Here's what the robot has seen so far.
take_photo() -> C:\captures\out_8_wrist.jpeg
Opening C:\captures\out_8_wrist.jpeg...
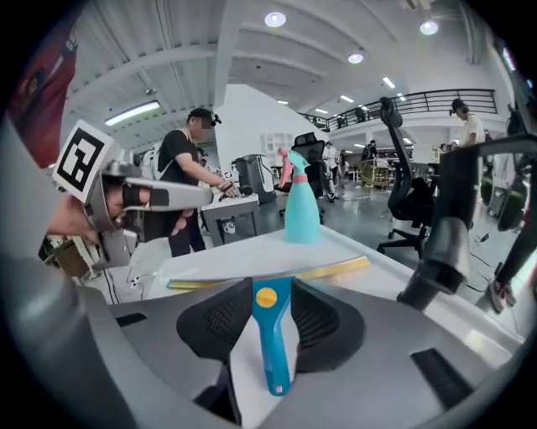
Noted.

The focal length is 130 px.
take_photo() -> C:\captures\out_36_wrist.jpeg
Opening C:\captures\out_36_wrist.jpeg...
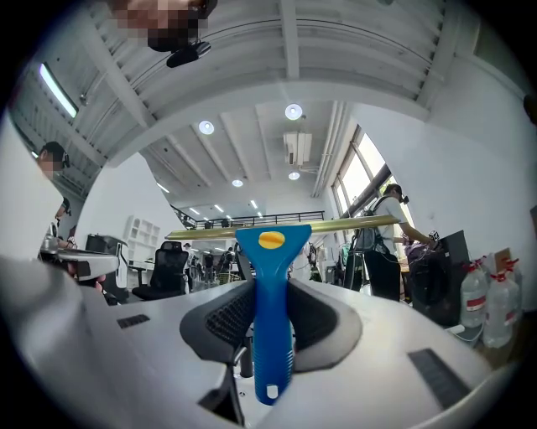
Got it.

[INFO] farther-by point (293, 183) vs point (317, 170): 149.9 cm
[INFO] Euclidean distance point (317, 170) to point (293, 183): 178.8 cm
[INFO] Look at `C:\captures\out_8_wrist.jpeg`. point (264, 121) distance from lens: 334.6 cm
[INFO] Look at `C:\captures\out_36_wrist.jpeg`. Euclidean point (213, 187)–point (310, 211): 610.9 cm
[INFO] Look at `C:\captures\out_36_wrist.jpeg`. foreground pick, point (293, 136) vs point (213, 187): point (293, 136)
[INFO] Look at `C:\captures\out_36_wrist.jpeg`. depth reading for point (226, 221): 729.7 cm
